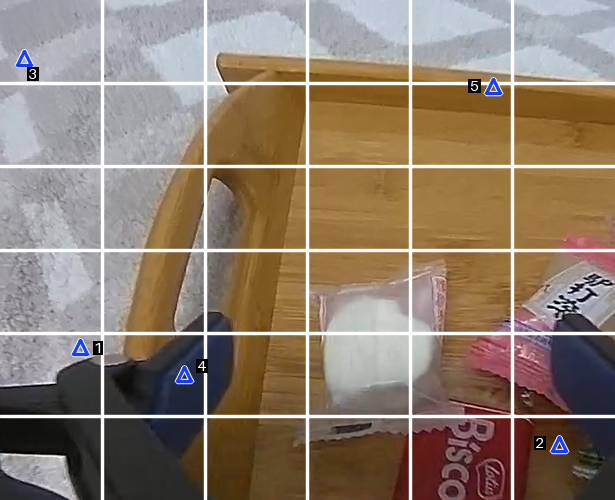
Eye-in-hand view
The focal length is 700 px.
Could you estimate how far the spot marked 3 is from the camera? 38.4 centimetres
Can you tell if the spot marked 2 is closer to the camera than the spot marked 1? yes
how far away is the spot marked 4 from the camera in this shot 12.2 centimetres
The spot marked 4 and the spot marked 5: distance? 23.1 centimetres
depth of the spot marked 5 30.4 centimetres
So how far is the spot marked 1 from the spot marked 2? 15.9 centimetres
